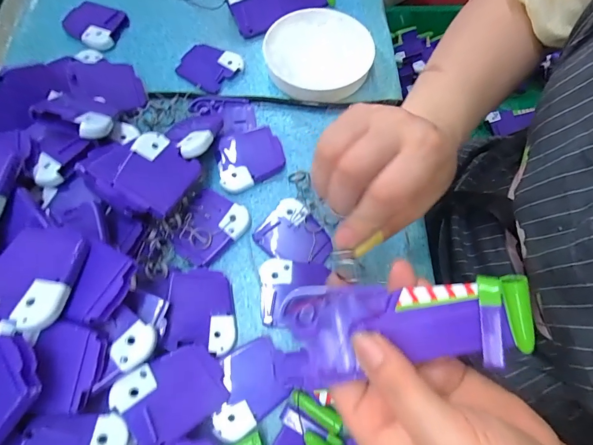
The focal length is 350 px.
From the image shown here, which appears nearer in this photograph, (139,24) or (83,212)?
(83,212)

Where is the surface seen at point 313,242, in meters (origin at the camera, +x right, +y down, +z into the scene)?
(0.014, 0.016, 0.290)

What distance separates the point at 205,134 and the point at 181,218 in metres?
0.074

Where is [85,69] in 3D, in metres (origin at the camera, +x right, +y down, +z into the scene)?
(-0.190, -0.138, 0.313)

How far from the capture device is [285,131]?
0.335 m

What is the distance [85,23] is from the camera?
0.371 m

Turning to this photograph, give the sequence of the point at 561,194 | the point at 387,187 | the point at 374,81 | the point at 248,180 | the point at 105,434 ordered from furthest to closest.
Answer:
the point at 374,81
the point at 248,180
the point at 561,194
the point at 105,434
the point at 387,187

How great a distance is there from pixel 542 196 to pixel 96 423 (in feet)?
1.034

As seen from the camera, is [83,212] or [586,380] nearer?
[586,380]

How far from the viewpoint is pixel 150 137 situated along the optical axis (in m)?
0.270

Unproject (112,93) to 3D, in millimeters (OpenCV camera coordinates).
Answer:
(-170, -120, 320)

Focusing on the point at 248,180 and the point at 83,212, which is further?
the point at 248,180

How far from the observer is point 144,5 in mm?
395

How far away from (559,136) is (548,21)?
0.101 m

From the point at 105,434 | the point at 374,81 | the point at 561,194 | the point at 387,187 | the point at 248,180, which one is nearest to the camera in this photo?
the point at 387,187

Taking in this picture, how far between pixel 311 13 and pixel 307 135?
0.135 metres

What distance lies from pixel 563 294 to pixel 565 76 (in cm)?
14.9

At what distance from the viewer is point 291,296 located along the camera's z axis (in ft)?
0.615

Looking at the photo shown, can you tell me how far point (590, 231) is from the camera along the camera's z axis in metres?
0.183

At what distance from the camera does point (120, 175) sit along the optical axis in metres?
0.247

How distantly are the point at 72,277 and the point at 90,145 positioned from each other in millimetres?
114

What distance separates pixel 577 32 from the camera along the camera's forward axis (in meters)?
0.242

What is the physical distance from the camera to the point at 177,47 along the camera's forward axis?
372 millimetres
